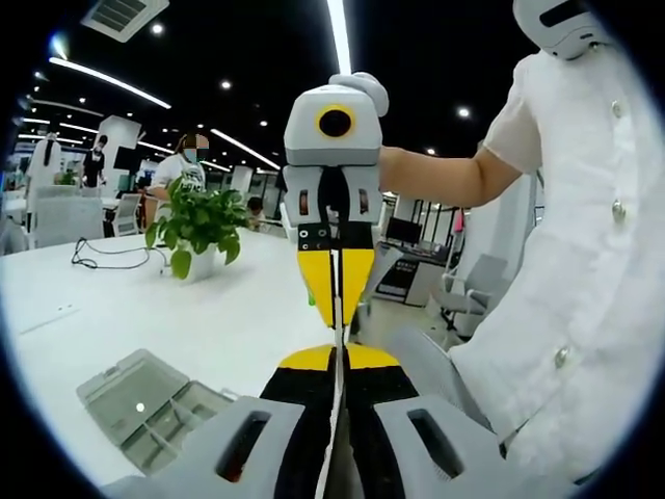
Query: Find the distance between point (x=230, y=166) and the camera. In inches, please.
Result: 192.0 in.
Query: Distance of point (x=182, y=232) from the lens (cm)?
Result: 51.4 cm.
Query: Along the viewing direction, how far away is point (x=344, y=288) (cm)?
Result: 12.5 cm.
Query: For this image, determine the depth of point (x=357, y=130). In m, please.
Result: 0.144 m.
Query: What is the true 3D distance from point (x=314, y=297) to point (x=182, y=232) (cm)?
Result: 58.6 cm.
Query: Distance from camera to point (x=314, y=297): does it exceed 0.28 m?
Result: No.
